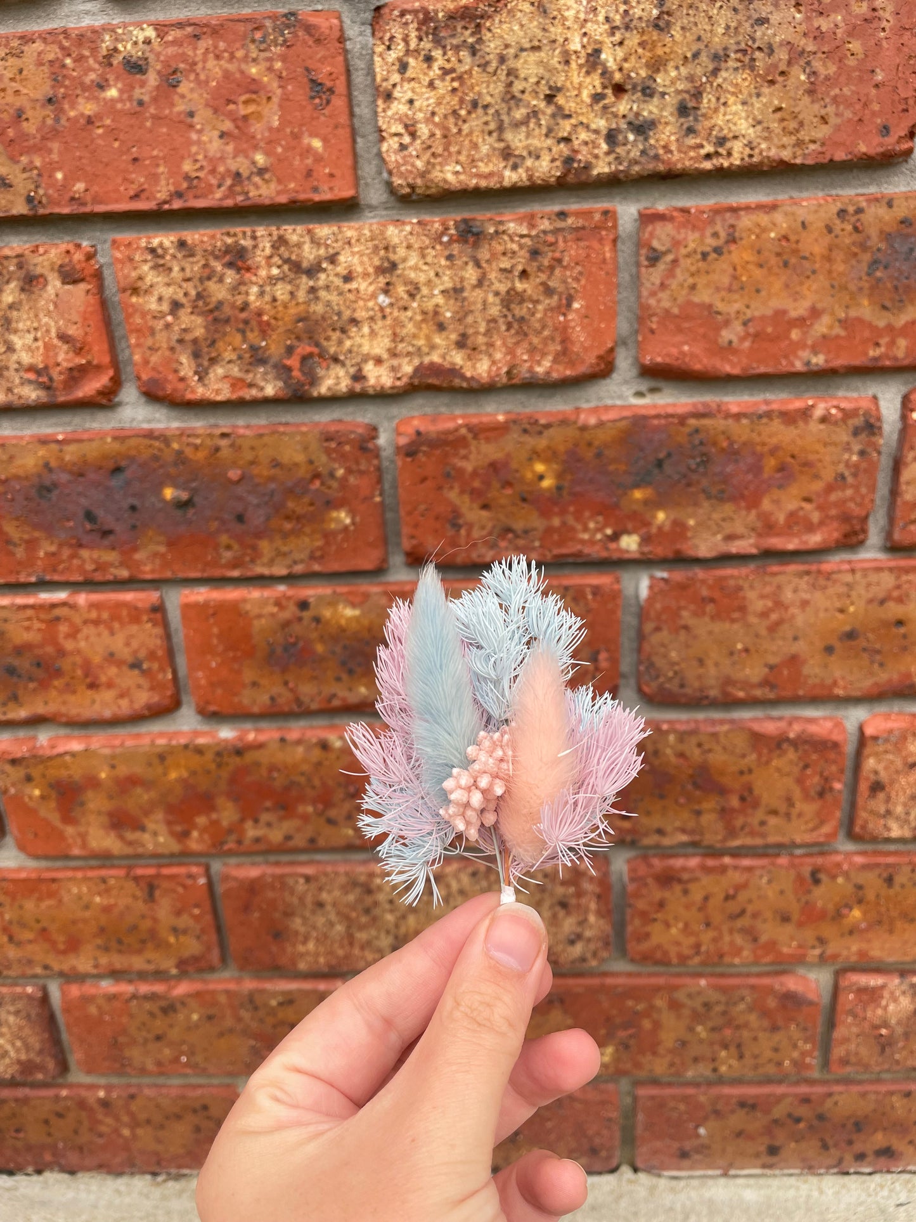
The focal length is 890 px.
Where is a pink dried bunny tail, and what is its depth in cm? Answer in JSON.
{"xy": [536, 753], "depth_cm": 21.7}
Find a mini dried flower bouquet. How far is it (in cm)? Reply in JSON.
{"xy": [490, 735], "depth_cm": 22.1}
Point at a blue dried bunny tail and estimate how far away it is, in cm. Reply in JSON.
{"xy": [438, 685], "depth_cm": 21.5}
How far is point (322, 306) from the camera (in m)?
0.258
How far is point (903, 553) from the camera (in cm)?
27.4
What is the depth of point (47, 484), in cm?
27.7
